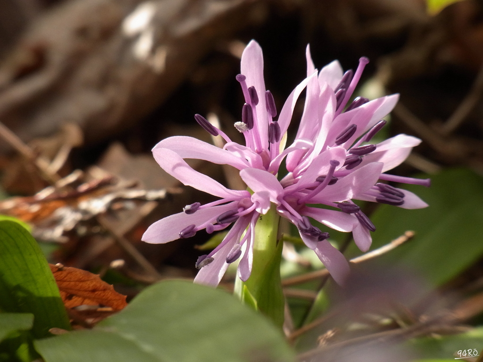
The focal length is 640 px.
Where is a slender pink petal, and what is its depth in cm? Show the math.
Position in the image: (201, 151)
Edge pixels: (160, 141), (248, 164)
Size in the image = sqrt((248 - 160)^2 + (164 - 141)^2) = 91 px
True size ≈ 1.2 cm
Distance = focal length * true size / size in the image = 640 * 1.2 / 91 = 8.4 cm
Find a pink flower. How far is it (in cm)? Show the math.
Position in the image: (310, 168)
Edge pixels: (144, 235), (414, 137)
Size in the image = sqrt((414 - 144)^2 + (235 - 137)^2) = 287 px
True size ≈ 3.9 cm
Distance = focal length * true size / size in the image = 640 * 3.9 / 287 = 8.7 cm
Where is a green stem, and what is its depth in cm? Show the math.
Position in the image: (265, 270)
Edge pixels: (264, 314), (272, 204)
Size in the image = sqrt((272 - 264)^2 + (314 - 204)^2) = 110 px
True size ≈ 1.5 cm
Distance = focal length * true size / size in the image = 640 * 1.5 / 110 = 8.7 cm
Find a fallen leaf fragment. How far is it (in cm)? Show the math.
Position in the image: (85, 288)
Edge pixels: (51, 269), (127, 304)
Size in the image = sqrt((127 - 51)^2 + (304 - 269)^2) = 84 px
True size ≈ 1.2 cm
Distance = focal length * true size / size in the image = 640 * 1.2 / 84 = 9.1 cm
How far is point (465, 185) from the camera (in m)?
0.130
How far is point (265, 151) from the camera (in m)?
0.090
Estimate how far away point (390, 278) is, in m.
0.121
